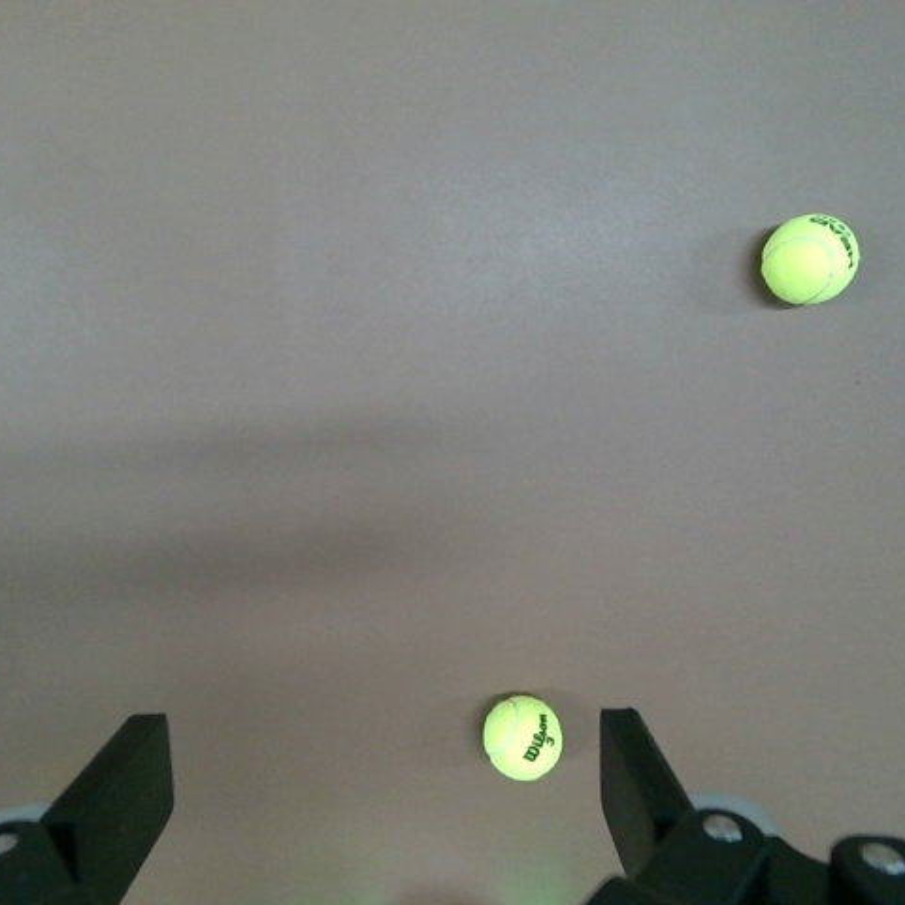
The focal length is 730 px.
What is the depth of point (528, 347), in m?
0.604
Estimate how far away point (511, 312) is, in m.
0.599
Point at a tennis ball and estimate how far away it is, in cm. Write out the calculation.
Pixel: (809, 255)
Endpoints: (810, 215), (810, 304)
Size in the image = 304 − 215 = 89 px
True size ≈ 6.4 cm
Depth = focal length × true size / size in the image = 730 × 6.4 / 89 = 52.5 cm
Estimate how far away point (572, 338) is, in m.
0.601
